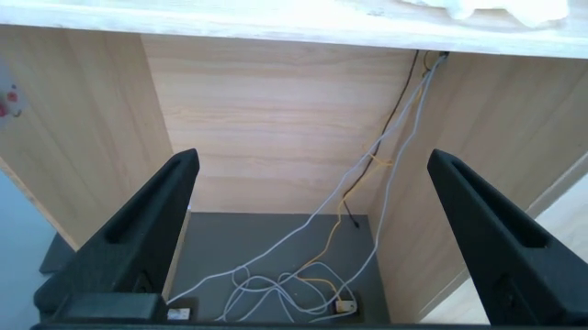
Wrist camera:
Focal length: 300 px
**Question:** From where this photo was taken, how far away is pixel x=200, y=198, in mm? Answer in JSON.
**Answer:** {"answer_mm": 1196}

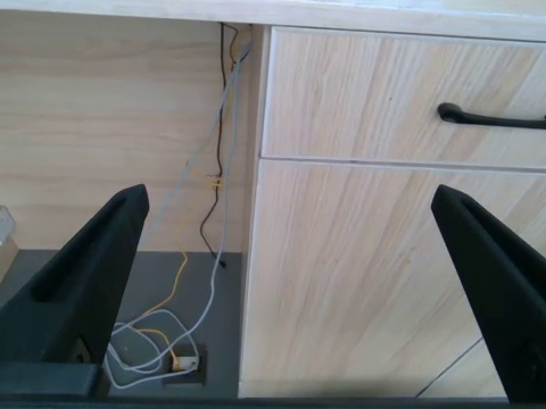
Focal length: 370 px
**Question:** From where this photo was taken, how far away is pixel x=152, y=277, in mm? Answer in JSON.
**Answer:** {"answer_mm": 1212}

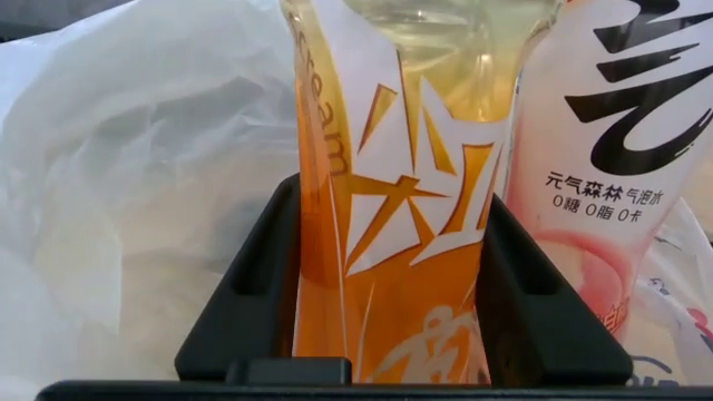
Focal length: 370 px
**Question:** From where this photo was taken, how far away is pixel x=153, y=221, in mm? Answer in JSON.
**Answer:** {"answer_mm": 192}

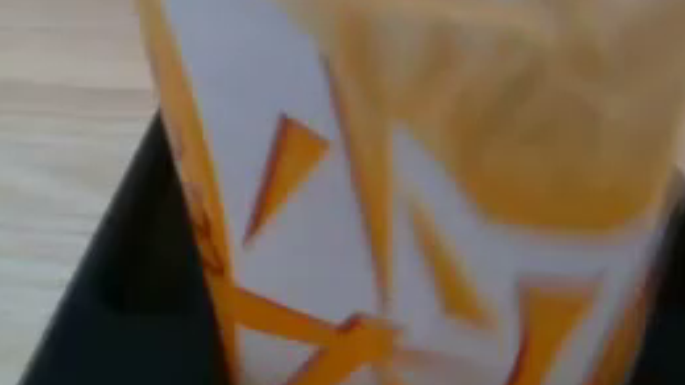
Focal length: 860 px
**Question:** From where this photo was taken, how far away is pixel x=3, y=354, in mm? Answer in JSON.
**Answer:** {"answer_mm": 214}

